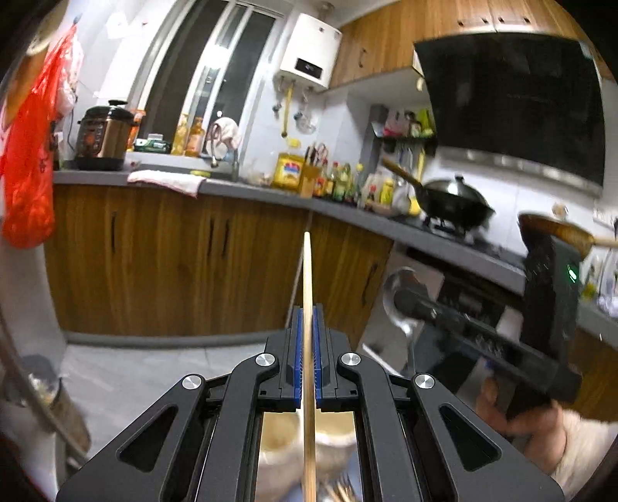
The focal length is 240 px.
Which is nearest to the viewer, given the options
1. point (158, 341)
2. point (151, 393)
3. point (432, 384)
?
point (432, 384)

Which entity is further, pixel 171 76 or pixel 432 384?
pixel 171 76

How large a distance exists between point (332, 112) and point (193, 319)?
4.915 ft

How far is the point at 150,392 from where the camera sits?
26.89 inches

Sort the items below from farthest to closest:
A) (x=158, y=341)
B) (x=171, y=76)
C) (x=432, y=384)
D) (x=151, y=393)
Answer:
(x=171, y=76) > (x=158, y=341) > (x=151, y=393) > (x=432, y=384)

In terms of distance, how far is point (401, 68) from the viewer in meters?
0.815

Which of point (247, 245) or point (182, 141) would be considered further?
point (182, 141)

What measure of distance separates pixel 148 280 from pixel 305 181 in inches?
41.18

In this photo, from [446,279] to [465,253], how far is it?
0.098m

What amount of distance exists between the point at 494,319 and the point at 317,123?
1566mm

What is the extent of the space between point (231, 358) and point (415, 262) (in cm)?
94.6

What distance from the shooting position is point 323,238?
1.003 metres

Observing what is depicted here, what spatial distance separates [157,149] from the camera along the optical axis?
1081 mm

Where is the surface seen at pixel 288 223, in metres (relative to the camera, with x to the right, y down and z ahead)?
(-0.094, -0.143, 1.045)

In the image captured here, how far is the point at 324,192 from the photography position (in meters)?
1.325

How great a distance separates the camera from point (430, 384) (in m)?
0.063

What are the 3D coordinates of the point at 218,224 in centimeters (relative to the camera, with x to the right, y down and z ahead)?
(-35.9, -12.0, 88.6)

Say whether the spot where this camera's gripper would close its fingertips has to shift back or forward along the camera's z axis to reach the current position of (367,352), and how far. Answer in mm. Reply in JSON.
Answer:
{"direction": "forward", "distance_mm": 566}

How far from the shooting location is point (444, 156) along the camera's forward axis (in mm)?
1057

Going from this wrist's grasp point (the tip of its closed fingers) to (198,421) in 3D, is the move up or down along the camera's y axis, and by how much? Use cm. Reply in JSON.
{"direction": "down", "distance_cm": 1.6}

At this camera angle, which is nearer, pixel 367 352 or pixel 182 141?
pixel 367 352

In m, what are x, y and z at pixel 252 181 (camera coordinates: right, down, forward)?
(-0.328, -0.423, 1.289)

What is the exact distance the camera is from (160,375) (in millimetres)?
789

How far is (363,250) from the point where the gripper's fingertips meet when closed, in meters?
0.702

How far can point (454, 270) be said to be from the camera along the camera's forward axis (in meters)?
0.545

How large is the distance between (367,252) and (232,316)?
0.693m

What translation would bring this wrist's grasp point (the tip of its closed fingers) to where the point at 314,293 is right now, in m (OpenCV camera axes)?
(0.022, 0.133, 0.906)
